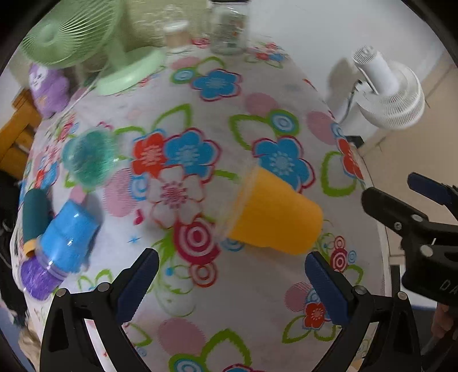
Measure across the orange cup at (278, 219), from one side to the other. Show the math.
Actual span ≈ 5.3 cm
Edge pixels: (265, 247), (293, 190)
Span in pixels = √((293 - 265)² + (247 - 190)²) = 64 px
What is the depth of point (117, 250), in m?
0.172
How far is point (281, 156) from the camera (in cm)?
20.5
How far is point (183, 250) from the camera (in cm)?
17.5
